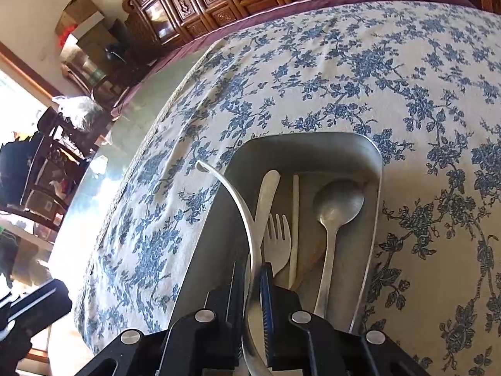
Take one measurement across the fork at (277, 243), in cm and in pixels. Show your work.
Real size ≈ 4.7 cm
Opposite edges: (277, 214), (277, 273)
Apparent size = 273 − 214 = 59 px
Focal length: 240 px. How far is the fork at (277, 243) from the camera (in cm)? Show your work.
Depth = focal length × real size ÷ apparent size = 240 × 4.7 ÷ 59 = 19.1 cm
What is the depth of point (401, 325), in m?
0.128
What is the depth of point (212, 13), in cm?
101.4
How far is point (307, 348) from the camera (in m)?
0.069
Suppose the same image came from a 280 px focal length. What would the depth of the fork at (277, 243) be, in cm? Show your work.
Depth = focal length × real size ÷ apparent size = 280 × 4.7 ÷ 59 = 22.3 cm
